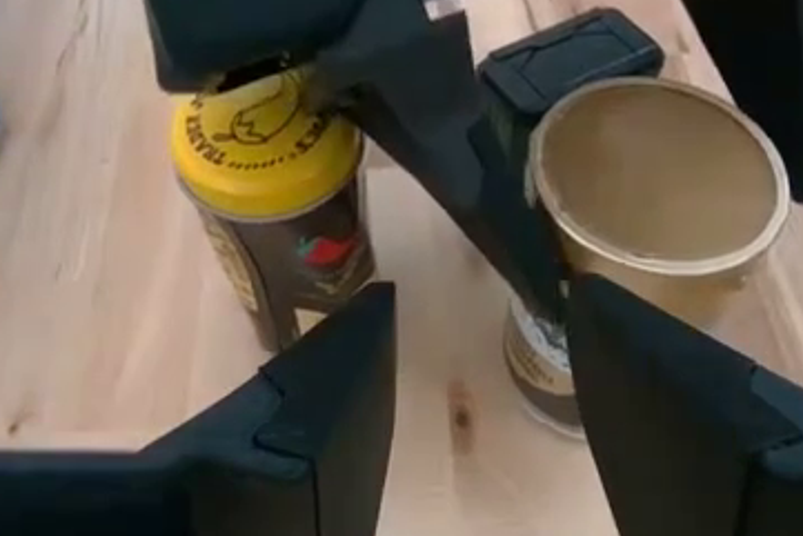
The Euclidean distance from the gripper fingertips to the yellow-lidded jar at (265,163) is 3 inches.
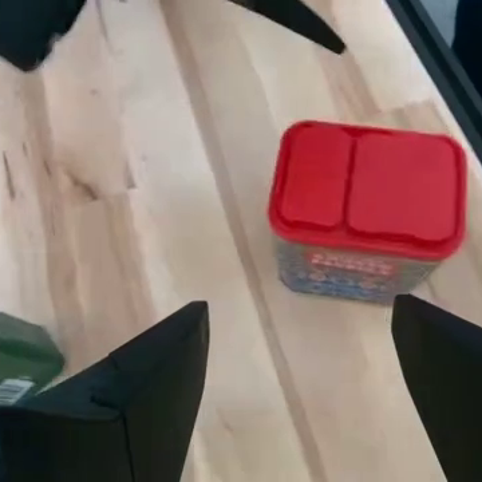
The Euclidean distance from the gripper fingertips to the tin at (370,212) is 2 inches.
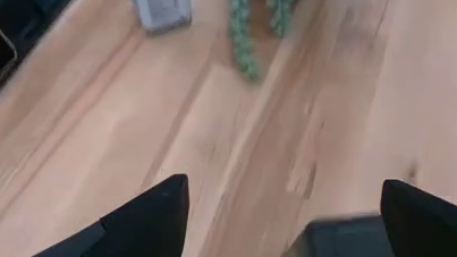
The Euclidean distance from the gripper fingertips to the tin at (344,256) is 3 inches.
